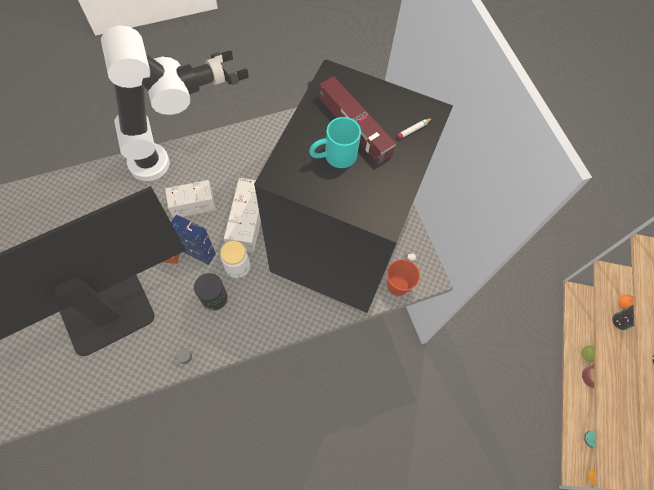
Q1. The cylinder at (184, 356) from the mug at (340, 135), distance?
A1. 0.72 metres

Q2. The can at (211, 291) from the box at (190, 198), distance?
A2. 0.31 metres

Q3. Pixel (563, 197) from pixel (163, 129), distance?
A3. 2.16 metres

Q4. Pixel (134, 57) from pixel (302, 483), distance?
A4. 1.67 metres

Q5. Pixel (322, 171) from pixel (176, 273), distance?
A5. 0.64 metres

